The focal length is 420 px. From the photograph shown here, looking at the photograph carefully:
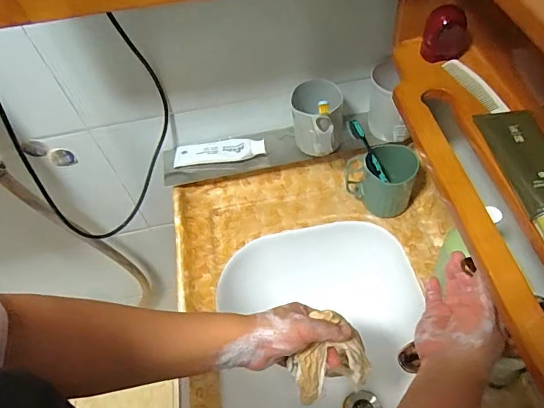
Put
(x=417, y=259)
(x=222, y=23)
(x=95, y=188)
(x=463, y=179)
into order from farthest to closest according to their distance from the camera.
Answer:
(x=95, y=188), (x=417, y=259), (x=222, y=23), (x=463, y=179)

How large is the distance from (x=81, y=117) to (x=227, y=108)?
0.246 meters

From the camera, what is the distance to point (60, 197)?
0.809 meters

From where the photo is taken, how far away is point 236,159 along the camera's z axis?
2.638 ft

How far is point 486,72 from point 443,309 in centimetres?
32.1

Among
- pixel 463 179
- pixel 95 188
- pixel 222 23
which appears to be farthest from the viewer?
pixel 95 188

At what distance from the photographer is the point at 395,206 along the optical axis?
28.27 inches

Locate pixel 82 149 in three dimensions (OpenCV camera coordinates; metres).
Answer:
(-0.335, -0.096, 0.752)

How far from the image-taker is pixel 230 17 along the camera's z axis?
608mm

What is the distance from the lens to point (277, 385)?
690 millimetres

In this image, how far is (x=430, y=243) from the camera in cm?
68.7

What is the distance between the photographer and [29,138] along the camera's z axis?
71.3cm

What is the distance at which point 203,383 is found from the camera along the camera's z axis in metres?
0.591

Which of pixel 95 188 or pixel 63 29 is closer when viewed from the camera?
pixel 63 29

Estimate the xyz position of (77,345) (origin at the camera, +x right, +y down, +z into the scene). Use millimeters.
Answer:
(-174, 127, 382)

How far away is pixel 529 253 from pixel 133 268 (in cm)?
76.6

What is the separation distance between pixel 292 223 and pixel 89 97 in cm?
42.3

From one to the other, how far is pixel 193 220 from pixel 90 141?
0.238 metres

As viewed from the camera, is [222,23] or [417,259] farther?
[417,259]

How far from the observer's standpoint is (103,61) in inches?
23.83

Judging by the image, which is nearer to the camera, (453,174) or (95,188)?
(453,174)

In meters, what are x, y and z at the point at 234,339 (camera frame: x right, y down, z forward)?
(-0.039, 0.141, 0.438)

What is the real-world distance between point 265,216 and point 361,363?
0.413m
